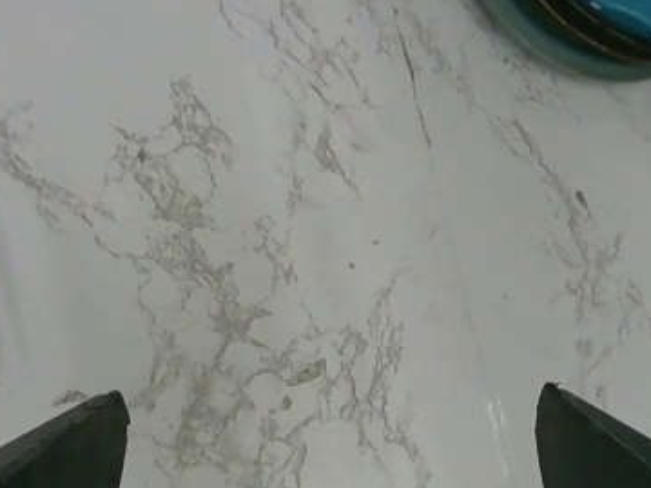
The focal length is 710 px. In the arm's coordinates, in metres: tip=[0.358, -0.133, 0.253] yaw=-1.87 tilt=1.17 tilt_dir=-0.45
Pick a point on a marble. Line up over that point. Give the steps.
Marble: at (236, 176)
Spot straight below the gripper: (184, 472)
Offset right in the picture ≈ 0.020 m
Offset up in the picture ≈ 0.168 m
Picture right, in the arm's axes = (cos(yaw), sin(yaw)) = (cos(-1.87), sin(-1.87)) = (-0.295, -0.956)
Picture up, in the arm's axes = (-sin(yaw), cos(yaw)) = (0.956, -0.295)
Move = offset right · picture right + offset up · picture up = 0.020 · (-0.295, -0.956) + 0.168 · (0.956, -0.295) = (0.155, -0.069) m
New position = tip + move = (0.358, -0.133) + (0.155, -0.069) = (0.513, -0.202) m
Distance to move = √(0.155² + (-0.069)²) = 0.170 m
Lined up to begin with (within 0.02 m)? 0.170 ≥ 0.02, so no
